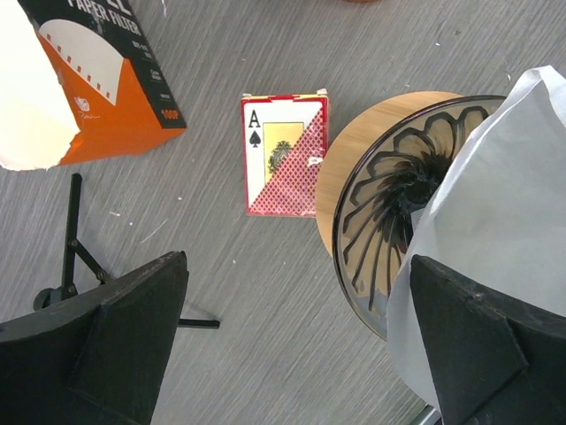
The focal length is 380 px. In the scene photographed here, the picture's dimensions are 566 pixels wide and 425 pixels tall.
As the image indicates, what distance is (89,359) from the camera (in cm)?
8.4

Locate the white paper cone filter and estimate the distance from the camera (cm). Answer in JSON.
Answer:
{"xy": [523, 204], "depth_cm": 13.6}

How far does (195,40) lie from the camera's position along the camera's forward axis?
0.308 m

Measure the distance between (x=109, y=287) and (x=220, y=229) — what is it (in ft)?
0.765

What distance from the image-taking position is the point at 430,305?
4.86 inches

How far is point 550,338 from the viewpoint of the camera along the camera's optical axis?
6.3 cm

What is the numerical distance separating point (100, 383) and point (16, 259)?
1.246ft

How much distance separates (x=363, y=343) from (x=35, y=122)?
29.0cm

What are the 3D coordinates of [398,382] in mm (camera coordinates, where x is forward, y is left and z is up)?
(337, -105, -154)

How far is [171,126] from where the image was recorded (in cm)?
29.5

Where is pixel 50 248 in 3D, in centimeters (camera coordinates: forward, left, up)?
(38.3, 22.5, -3.5)

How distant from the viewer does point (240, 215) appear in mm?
333

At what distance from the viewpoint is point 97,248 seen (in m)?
0.372

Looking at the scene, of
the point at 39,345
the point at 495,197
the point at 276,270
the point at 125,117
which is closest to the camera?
the point at 39,345

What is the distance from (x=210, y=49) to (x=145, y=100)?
0.073m

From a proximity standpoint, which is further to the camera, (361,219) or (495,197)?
(361,219)

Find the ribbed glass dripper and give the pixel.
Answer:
(380,204)

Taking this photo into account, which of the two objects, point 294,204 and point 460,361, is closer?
point 460,361

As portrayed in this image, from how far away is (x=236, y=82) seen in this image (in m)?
0.308
